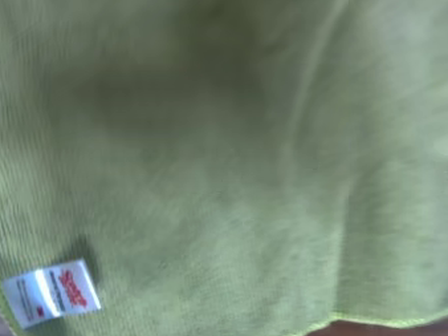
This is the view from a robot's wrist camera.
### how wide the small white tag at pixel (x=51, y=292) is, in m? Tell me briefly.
About 0.020 metres across.

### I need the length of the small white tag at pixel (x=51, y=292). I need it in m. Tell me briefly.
My estimate is 0.033 metres.

